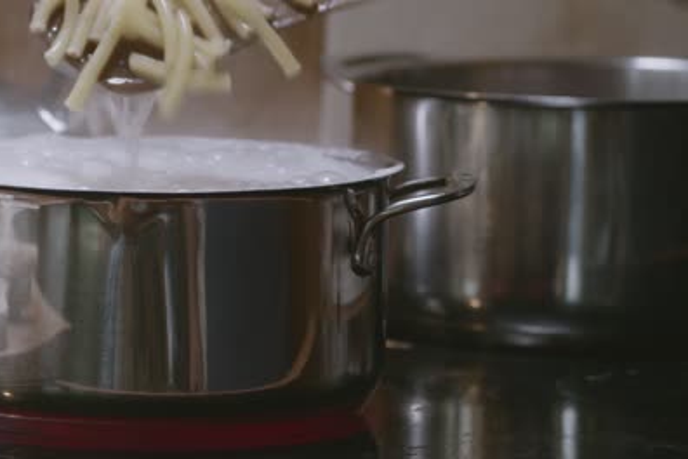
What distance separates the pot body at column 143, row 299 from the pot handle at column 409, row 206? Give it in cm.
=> 14.2 cm
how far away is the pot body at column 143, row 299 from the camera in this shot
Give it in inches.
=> 45.8 in
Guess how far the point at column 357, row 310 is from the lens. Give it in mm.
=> 1219 mm
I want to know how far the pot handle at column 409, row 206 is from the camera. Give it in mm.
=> 1210 mm
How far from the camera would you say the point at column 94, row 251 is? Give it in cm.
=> 116.1 cm
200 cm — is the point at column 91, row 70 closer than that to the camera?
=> Yes
